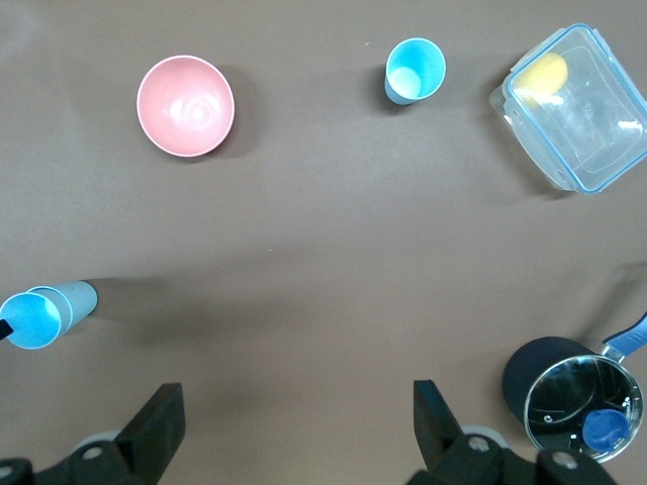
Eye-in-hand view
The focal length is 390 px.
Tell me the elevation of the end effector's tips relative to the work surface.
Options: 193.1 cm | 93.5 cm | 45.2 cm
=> 45.2 cm
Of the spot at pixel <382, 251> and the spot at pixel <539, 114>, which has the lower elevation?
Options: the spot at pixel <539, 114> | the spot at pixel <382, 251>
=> the spot at pixel <382, 251>
